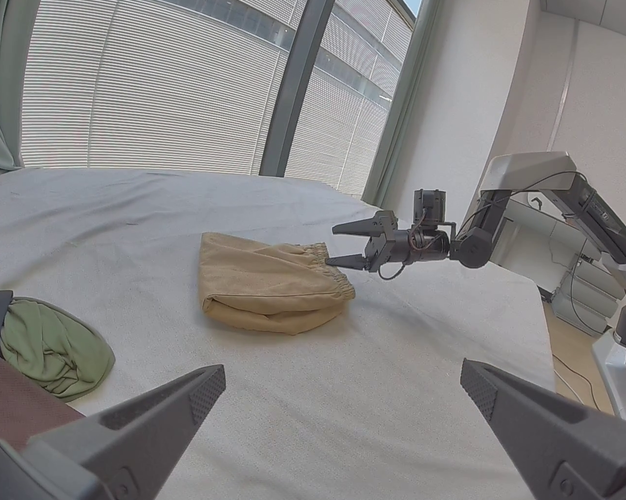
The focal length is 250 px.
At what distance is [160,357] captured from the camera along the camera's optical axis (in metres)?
0.258

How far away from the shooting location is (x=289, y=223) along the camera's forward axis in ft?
2.527

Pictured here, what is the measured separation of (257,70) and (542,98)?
2573mm

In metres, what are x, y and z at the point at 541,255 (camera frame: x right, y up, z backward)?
(2.202, -0.076, -1.874)

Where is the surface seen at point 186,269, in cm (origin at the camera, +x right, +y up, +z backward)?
(-22.2, -3.4, -42.2)

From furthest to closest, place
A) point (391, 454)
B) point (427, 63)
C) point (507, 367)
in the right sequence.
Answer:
point (427, 63) → point (507, 367) → point (391, 454)

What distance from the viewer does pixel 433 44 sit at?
1616mm

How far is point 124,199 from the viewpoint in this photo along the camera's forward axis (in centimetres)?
60.3

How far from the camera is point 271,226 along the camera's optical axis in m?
0.706

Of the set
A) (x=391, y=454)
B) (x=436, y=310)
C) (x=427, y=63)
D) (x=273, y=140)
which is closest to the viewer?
(x=391, y=454)

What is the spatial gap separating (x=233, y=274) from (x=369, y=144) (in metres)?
1.975

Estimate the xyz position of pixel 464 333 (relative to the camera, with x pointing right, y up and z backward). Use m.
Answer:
(0.300, -0.172, -0.441)

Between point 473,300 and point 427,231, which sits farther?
point 473,300

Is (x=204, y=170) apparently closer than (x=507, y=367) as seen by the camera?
No

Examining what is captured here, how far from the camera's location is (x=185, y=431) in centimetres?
7.0

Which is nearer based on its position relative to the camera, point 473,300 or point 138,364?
point 138,364

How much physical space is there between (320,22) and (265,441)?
1760 millimetres

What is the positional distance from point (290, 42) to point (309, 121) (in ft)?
1.678

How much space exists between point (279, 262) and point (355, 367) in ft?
0.661

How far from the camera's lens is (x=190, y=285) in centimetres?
38.7

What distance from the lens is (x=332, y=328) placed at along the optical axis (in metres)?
0.386

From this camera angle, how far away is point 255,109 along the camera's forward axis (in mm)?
1342

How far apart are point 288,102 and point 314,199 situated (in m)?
0.674
